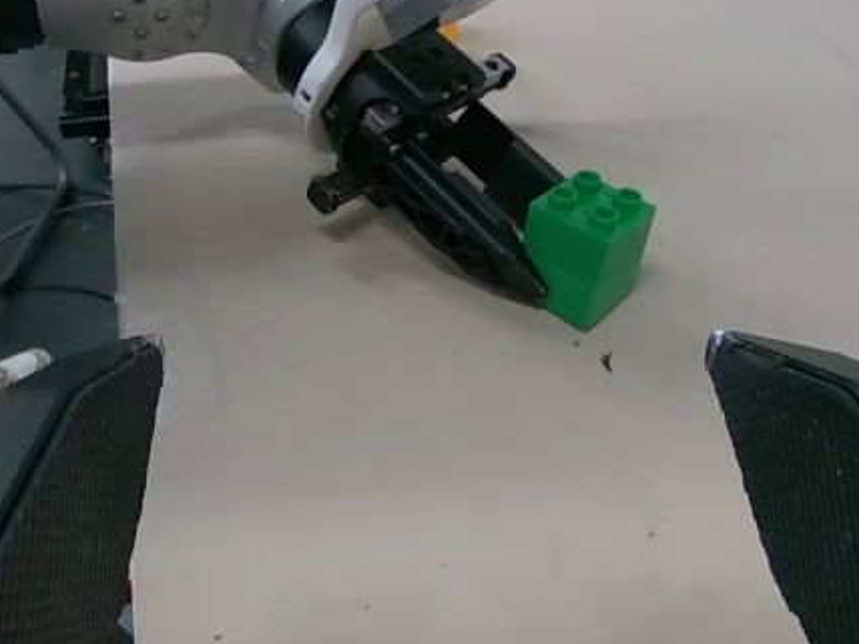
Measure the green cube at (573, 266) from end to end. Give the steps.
True span ≈ 4.5 cm
Endpoints: (554, 311), (608, 185)
Apparent span = √((608 - 554)² + (311 - 185)²) = 137 px
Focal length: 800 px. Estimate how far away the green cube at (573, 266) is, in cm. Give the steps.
Distance from the camera = focal length · true span / apparent span = 800 · 4.5 / 137 = 26.3 cm
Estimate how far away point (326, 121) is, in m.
0.296
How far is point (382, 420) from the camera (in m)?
0.238
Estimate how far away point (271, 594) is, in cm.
19.7
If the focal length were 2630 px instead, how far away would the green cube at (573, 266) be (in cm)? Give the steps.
Distance from the camera = focal length · true span / apparent span = 2630 · 4.5 / 137 = 86.4 cm
